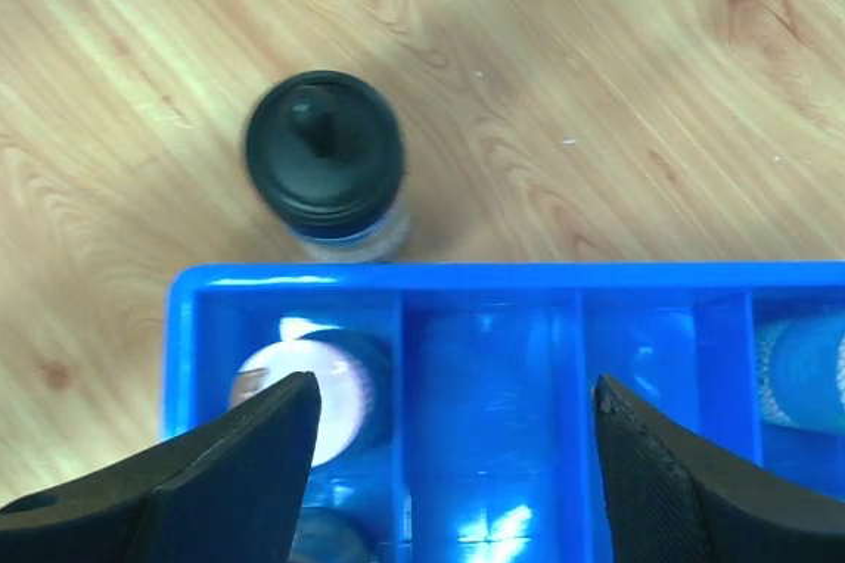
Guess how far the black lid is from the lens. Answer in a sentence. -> It's 8.6 inches away.
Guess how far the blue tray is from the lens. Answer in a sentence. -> It's 13.2 inches away.
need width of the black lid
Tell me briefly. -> roughly 2.4 inches
